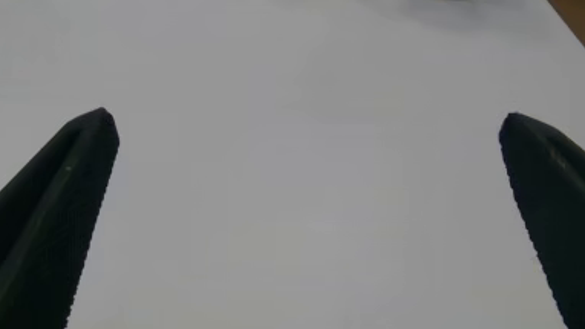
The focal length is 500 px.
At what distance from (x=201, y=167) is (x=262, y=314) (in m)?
0.102

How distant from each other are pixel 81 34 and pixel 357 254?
0.915 feet

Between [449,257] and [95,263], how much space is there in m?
0.187

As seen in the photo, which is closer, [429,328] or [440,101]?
[429,328]

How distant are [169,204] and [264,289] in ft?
0.245

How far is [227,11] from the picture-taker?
437 mm

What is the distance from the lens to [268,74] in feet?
1.238

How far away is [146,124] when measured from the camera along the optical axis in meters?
0.323

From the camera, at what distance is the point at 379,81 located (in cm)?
38.7

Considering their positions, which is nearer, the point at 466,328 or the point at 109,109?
the point at 466,328

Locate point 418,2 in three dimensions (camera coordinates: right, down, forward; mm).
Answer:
(124, -160, 488)

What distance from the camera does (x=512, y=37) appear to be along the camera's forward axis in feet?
1.507

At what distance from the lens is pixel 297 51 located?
404 mm

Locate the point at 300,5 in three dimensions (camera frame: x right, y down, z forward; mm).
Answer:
(7, -148, 459)

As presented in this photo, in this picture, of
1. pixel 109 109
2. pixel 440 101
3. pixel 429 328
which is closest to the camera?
pixel 429 328

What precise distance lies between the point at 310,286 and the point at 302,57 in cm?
20.8

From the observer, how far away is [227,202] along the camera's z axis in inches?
11.23

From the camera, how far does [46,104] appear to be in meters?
0.324

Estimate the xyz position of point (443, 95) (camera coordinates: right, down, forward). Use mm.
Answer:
(115, -53, 384)

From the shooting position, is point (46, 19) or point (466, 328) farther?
point (46, 19)

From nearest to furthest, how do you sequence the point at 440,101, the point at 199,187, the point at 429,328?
the point at 429,328 → the point at 199,187 → the point at 440,101

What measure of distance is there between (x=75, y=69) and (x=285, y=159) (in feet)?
0.564

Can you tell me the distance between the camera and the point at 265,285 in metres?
0.251
